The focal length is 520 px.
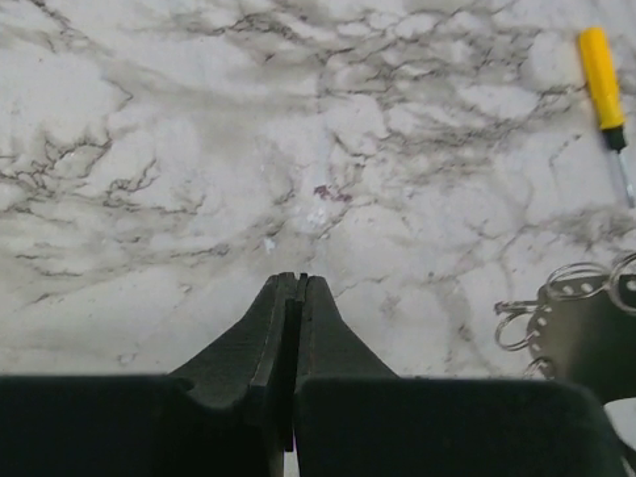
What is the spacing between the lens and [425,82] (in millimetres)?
345

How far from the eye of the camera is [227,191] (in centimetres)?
28.6

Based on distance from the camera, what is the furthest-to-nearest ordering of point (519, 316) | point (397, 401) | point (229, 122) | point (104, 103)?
1. point (519, 316)
2. point (229, 122)
3. point (104, 103)
4. point (397, 401)

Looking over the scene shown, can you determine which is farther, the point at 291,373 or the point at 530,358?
the point at 530,358

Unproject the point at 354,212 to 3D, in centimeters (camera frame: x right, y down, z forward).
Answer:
(2.2, -1.6, 31.7)

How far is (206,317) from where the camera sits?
27.7 centimetres

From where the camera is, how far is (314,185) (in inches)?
12.11

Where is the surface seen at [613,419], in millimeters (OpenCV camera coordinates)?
(228, 140, 396)

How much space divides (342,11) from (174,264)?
190 mm

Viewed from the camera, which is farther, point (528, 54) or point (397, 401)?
point (528, 54)

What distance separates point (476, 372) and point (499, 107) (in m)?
0.189

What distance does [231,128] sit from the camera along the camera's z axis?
0.949 feet

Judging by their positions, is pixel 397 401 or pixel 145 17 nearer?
pixel 397 401

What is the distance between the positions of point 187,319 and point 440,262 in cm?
16.7

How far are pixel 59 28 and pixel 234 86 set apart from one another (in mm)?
92

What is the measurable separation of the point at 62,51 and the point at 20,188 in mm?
72

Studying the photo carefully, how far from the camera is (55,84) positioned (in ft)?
0.834

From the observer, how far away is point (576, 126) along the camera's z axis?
1.316ft

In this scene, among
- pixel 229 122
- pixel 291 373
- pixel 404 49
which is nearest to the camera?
pixel 291 373

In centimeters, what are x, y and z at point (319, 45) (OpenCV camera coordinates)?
(0.1, -12.0, 31.5)

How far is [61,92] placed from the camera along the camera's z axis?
10.04 inches

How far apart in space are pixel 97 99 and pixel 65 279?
0.092 m

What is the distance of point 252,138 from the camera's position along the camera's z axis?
294 millimetres
